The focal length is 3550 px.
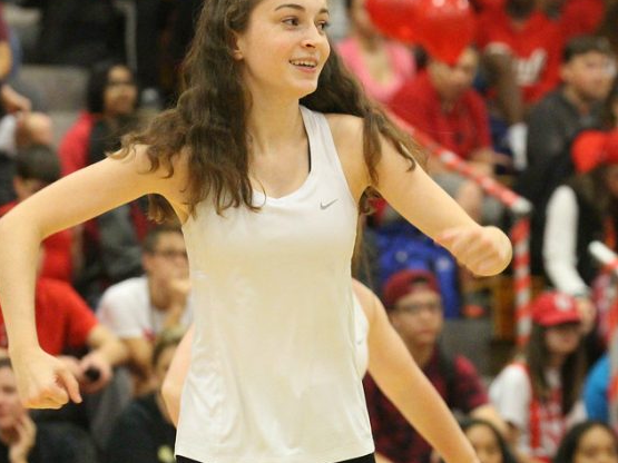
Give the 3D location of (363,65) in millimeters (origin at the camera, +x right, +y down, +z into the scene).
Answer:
(287, -876, 18684)

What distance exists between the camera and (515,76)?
19.8 meters

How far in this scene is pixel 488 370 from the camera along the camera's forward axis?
16645 millimetres

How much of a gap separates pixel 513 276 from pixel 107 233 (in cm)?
230

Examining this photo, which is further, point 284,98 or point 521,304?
point 521,304

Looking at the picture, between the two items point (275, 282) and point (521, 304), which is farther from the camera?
point (521, 304)

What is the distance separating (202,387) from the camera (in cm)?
680

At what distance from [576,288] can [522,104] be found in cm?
426

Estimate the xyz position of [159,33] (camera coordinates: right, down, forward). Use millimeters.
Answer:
(-837, -1109, 19918)

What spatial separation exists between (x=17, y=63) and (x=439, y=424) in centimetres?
1074

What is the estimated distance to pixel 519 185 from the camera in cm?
1765

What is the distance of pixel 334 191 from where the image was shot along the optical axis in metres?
6.78

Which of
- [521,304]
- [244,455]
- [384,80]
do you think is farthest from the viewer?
[384,80]

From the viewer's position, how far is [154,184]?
677 cm

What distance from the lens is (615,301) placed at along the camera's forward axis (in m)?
15.2

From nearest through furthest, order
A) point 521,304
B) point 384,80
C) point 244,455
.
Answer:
point 244,455
point 521,304
point 384,80

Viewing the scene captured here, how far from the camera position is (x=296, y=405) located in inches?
263

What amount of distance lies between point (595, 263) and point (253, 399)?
32.5ft

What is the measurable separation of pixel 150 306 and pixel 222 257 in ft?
26.2

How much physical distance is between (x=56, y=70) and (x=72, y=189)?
12.7 metres

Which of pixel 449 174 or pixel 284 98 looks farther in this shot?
pixel 449 174

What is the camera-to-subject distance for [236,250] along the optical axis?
665 centimetres

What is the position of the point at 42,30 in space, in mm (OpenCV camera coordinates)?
(-1463, -1105, 19504)
